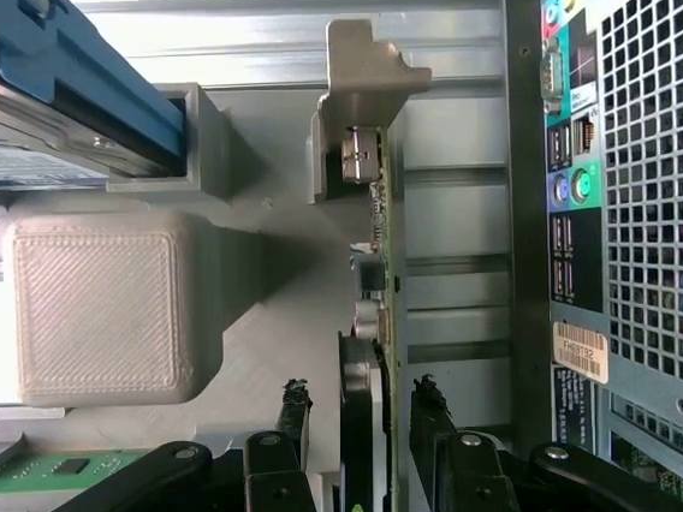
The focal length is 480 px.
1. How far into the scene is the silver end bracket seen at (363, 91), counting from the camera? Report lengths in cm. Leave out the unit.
8.9
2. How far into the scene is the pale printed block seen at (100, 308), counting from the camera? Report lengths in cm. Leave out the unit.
6.6
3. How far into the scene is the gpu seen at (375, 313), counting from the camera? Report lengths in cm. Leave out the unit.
13.4
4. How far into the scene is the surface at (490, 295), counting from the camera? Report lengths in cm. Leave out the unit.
21.6
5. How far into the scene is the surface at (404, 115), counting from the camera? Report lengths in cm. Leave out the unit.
21.3
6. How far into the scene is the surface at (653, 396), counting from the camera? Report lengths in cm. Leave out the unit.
13.9
